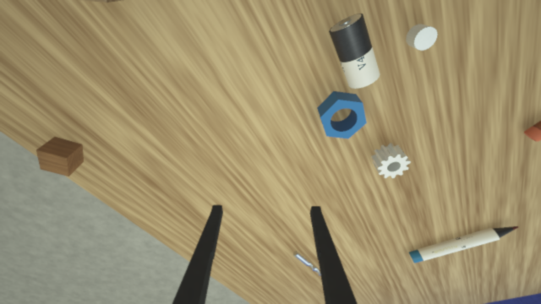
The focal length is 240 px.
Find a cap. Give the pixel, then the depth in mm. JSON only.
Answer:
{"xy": [421, 36], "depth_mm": 182}

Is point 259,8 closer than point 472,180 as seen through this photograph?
Yes

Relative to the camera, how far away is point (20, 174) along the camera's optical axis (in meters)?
1.109

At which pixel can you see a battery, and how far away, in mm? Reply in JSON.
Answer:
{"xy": [355, 51], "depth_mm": 178}

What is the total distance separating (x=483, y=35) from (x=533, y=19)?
0.035 metres

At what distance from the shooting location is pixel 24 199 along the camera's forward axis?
121.2cm

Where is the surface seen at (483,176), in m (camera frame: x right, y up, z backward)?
(0.261, -0.031, -0.288)

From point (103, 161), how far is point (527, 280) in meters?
0.737

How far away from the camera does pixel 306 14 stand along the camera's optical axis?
18.6 cm

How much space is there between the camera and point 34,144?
260 millimetres

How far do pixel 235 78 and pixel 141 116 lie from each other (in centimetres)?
10.6

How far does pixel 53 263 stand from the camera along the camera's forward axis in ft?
5.198

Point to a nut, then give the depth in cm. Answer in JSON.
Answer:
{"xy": [347, 122], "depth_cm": 23.3}

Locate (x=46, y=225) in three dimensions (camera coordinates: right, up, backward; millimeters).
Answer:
(-1276, -416, -1336)

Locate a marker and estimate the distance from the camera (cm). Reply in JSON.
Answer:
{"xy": [460, 243], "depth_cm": 35.0}

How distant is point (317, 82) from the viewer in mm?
218

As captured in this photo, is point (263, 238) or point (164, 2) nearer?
point (164, 2)

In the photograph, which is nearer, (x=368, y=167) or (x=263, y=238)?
(x=368, y=167)

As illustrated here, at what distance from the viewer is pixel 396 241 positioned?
1.210ft

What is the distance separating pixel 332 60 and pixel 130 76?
0.601 ft

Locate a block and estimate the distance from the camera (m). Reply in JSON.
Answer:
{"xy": [60, 156], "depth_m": 0.237}

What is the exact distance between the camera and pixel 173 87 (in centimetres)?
22.1

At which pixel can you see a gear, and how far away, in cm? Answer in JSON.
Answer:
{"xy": [388, 157], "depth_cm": 24.5}
